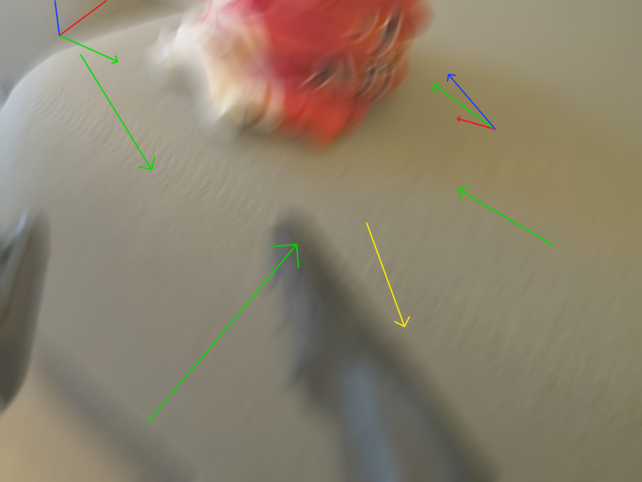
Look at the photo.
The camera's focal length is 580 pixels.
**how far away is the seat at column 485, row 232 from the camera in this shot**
35.5 centimetres

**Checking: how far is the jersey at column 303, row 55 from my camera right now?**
35.6 centimetres

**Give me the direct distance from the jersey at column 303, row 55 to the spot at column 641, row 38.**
50.6 centimetres

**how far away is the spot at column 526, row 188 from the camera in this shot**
38.8 centimetres

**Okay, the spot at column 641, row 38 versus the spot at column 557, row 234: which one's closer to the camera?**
The spot at column 557, row 234

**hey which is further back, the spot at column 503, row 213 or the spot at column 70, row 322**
The spot at column 70, row 322

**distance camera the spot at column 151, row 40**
44.4 centimetres

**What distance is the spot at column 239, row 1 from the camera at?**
35.7 centimetres

